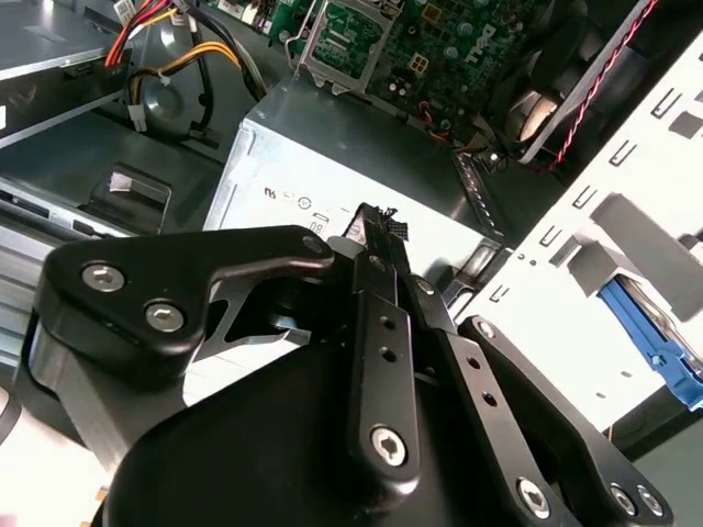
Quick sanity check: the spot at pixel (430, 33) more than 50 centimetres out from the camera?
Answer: No.
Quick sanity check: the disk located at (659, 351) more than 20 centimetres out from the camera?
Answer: Yes.
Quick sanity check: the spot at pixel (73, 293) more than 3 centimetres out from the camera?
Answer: Yes.
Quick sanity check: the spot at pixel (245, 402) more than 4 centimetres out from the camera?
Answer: Yes.
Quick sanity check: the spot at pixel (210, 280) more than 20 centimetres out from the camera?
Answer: No.
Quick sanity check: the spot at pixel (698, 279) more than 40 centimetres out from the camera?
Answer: No.
